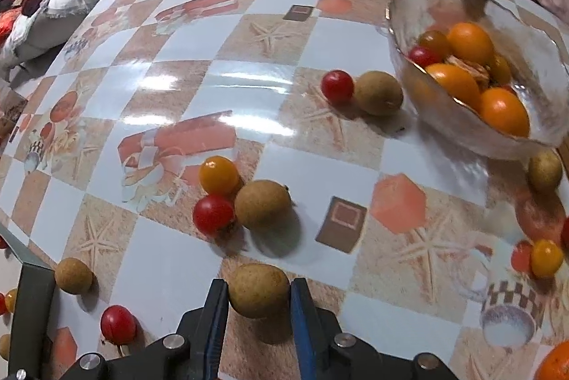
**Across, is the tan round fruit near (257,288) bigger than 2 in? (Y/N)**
N.

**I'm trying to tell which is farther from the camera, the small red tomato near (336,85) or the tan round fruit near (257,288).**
small red tomato

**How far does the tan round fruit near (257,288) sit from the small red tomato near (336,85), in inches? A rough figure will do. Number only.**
5

